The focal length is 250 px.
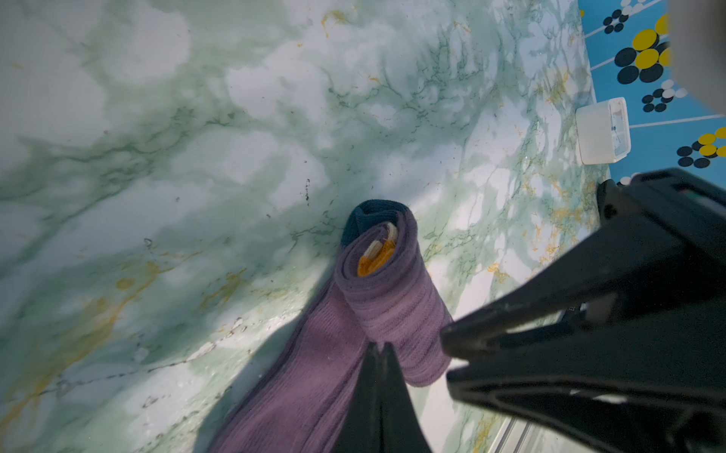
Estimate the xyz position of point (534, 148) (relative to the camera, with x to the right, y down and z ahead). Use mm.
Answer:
(193, -71, 315)

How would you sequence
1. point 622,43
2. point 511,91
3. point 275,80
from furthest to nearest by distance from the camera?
point 622,43, point 511,91, point 275,80

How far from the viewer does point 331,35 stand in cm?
16.4

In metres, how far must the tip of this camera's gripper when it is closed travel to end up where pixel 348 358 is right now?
0.072

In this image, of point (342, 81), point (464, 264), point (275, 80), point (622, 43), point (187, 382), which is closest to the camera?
point (187, 382)

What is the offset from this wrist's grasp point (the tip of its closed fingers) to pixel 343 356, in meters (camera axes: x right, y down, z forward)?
(-0.020, 0.032, 0.058)

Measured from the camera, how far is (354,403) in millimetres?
66

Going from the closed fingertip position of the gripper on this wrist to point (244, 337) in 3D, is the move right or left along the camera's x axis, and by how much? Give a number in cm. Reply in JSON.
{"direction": "left", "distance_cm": 6.8}

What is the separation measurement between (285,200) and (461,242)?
158 mm

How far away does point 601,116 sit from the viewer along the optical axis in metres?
0.374

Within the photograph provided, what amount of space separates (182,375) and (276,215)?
0.261 feet

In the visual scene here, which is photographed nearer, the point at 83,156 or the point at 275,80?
the point at 83,156

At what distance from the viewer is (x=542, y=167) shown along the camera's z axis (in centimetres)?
32.3

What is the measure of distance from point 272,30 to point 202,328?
15.1 cm

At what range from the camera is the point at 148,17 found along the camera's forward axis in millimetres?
113

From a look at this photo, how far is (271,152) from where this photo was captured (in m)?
0.141

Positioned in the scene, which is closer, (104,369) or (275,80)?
(104,369)

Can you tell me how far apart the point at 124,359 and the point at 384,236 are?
12.4 cm

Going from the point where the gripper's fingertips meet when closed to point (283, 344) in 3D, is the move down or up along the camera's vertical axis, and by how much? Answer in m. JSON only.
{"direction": "down", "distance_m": 0.020}

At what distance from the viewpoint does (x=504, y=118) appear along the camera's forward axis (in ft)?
0.913

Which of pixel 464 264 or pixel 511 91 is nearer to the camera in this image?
pixel 464 264

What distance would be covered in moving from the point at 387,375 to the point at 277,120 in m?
0.130

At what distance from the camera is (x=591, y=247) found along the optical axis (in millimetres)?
87

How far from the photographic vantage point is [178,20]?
11.9 cm

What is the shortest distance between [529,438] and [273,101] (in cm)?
39.6

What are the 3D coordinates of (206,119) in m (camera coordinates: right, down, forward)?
(-0.085, -0.041, 0.124)

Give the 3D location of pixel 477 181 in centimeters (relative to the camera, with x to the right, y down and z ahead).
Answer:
(9.6, -2.6, 24.6)
